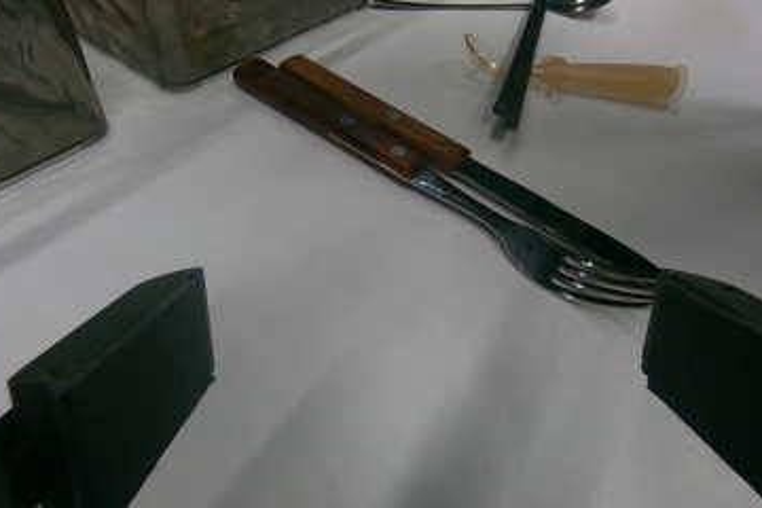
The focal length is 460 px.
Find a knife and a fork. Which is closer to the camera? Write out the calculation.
Knife: at (443, 151), depth ~ 19.0 cm
Fork: at (581, 280), depth ~ 16.5 cm
Comparison: 16.5 < 19.0
Closer to the camera: fork
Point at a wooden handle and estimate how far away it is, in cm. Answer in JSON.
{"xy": [358, 100], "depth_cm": 20.3}
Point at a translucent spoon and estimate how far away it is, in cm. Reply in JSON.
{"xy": [648, 85], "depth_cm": 25.2}
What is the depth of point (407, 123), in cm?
19.7
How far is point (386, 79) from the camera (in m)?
0.235
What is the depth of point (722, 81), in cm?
29.1
